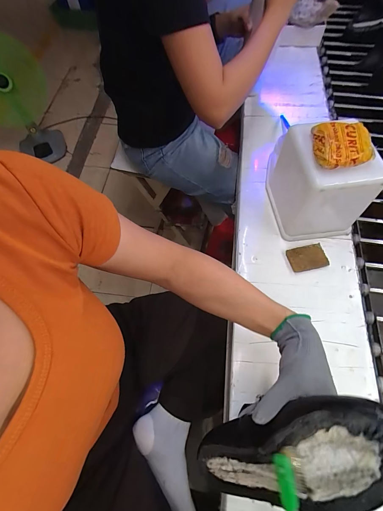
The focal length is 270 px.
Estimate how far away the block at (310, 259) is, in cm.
52.8
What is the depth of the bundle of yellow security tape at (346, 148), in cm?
42.7
